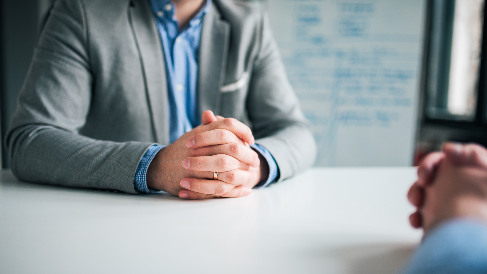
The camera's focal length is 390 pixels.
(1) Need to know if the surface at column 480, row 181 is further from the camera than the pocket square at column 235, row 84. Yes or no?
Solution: no
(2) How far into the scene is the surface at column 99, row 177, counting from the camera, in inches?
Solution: 25.1 in
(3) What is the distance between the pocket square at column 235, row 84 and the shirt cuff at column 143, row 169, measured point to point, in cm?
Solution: 43.5 cm
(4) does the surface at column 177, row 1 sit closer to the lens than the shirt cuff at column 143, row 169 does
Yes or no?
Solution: no
